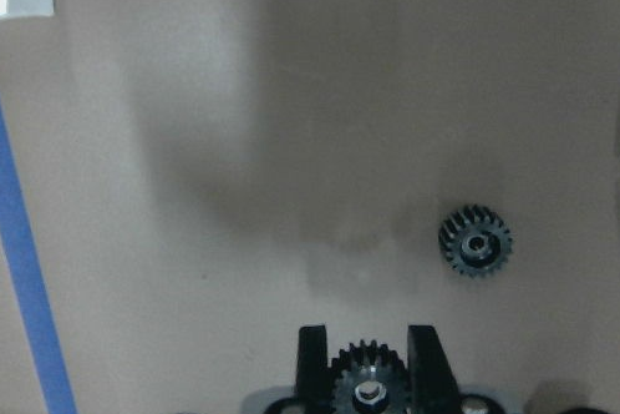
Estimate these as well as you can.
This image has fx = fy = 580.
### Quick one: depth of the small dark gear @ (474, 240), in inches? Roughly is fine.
7 inches

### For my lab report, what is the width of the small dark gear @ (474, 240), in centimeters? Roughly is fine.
2 centimeters

